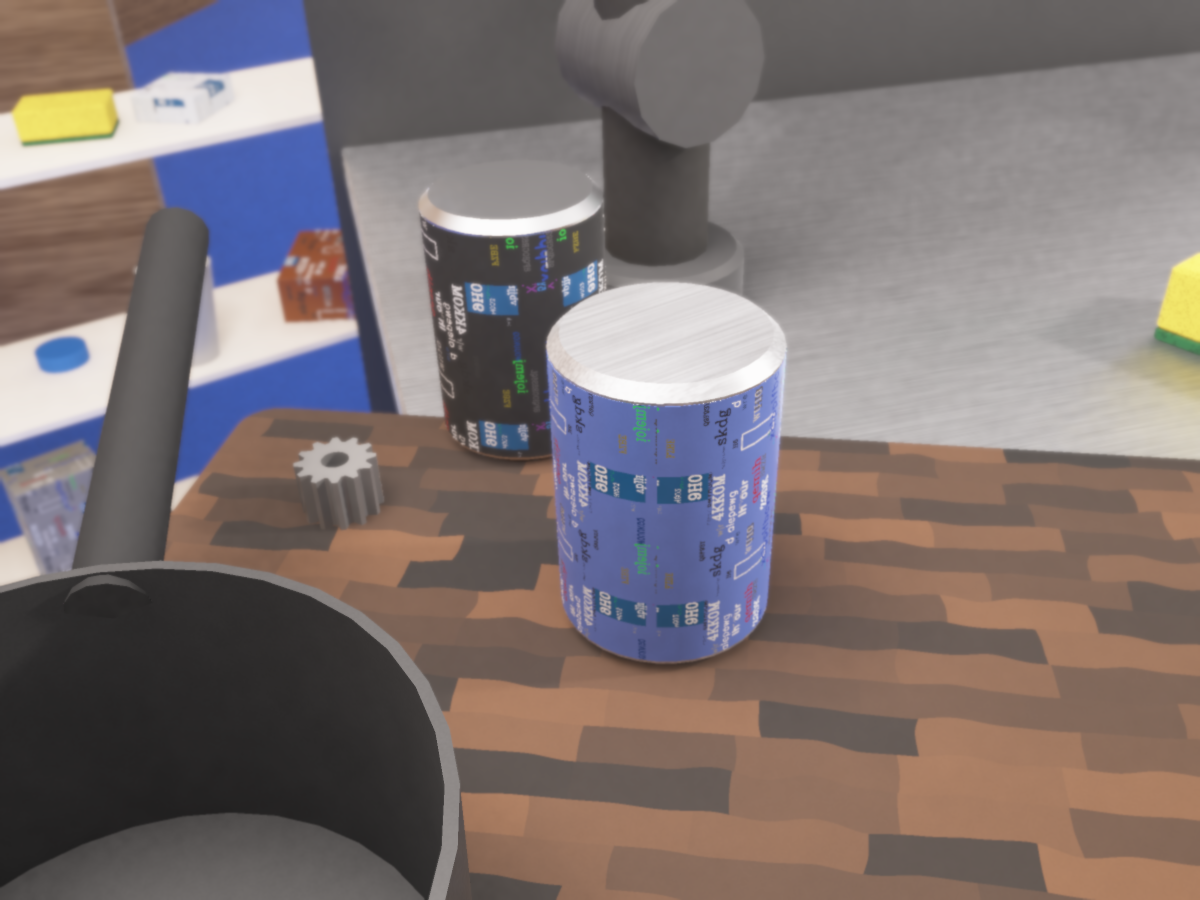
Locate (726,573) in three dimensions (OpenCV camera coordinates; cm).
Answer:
(4.0, 3.9, 35.8)

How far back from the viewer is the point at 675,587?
0.355 metres

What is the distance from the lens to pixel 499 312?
0.436 metres

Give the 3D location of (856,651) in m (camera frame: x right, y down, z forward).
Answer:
(0.087, 0.069, 0.381)

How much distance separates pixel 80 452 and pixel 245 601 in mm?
1153

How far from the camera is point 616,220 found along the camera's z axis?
0.557 m

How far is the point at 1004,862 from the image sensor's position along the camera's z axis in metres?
0.312

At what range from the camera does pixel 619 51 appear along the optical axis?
1.619 ft

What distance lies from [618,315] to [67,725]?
0.642 feet

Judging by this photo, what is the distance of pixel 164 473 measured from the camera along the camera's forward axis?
31.3 cm

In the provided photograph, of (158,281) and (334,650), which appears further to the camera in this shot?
(158,281)

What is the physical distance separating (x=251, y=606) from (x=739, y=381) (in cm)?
14.6

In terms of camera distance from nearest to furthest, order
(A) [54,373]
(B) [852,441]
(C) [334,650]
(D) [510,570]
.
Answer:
(C) [334,650], (D) [510,570], (B) [852,441], (A) [54,373]

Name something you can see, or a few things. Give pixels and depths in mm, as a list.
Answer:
- gear [339,483]: 434 mm

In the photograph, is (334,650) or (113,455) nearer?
(334,650)

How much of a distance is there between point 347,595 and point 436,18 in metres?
0.525

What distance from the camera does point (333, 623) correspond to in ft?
0.880

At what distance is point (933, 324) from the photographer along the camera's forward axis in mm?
575
